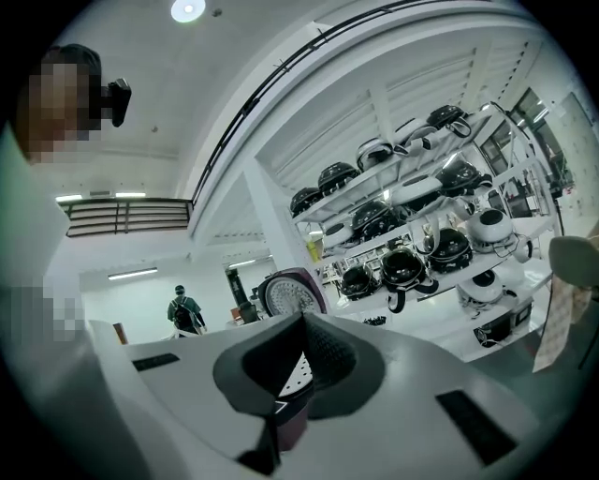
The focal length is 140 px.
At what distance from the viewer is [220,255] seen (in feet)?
14.72

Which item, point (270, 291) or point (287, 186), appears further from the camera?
point (287, 186)

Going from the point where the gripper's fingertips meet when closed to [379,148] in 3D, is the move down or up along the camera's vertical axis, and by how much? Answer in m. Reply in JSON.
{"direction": "up", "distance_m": 0.670}

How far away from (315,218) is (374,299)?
944 mm

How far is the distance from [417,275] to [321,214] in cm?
99.8

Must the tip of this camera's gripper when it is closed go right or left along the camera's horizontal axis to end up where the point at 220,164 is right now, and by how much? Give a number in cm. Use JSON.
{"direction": "left", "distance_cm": 104.1}

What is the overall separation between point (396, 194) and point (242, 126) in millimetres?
1645

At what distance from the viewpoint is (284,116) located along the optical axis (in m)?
1.04

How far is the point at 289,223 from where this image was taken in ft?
4.12

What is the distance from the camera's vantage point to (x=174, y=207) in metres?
2.65

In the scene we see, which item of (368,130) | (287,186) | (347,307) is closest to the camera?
(347,307)

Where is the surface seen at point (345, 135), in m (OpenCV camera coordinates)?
(0.632, -1.581, 1.745)

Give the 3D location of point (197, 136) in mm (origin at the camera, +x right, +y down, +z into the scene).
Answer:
(-2637, -2678, 2571)

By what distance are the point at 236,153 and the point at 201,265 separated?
3.77 m

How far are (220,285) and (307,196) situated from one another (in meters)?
4.33

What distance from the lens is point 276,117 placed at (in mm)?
1083

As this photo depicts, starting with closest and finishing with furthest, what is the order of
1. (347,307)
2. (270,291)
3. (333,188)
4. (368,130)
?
1. (270,291)
2. (333,188)
3. (347,307)
4. (368,130)

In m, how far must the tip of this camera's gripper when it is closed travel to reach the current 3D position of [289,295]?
0.41

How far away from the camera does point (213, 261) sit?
4206 millimetres

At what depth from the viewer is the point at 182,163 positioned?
3.07 meters

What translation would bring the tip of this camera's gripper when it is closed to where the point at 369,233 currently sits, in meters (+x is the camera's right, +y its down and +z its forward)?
(0.451, -0.113, 0.789)

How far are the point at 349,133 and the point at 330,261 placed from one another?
1.91 meters

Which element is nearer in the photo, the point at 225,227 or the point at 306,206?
the point at 306,206

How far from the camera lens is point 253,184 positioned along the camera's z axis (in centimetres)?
132.3

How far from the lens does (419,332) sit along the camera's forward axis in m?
0.81

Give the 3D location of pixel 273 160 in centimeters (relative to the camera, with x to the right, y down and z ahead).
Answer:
(-32.8, -92.7, 145.1)

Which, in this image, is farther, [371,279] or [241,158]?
[241,158]
